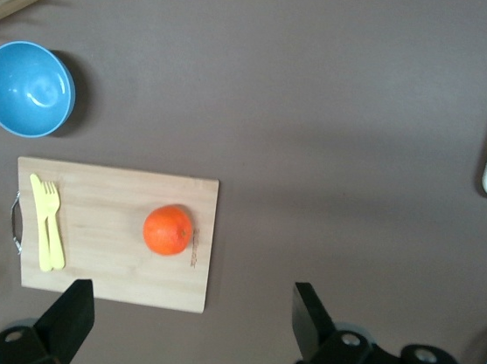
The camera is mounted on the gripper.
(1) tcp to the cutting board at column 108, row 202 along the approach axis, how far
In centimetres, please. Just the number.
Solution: 38.9
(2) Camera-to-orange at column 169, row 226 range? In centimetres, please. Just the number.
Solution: 48.8
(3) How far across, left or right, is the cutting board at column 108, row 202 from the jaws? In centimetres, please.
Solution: left 16.4
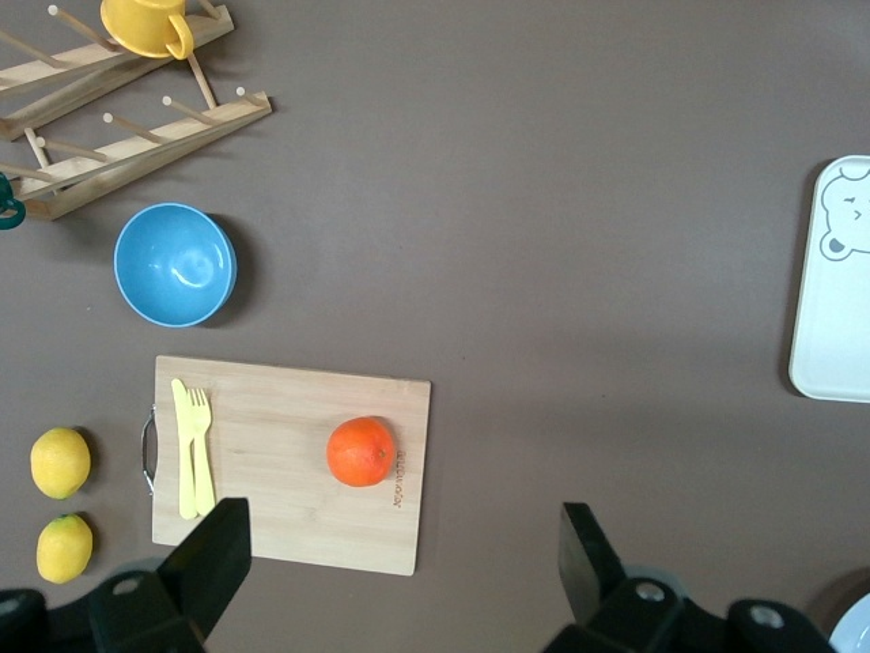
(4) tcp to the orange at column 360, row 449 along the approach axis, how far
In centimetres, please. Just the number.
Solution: 37.9
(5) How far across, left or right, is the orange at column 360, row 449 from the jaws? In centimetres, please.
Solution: left 7.2
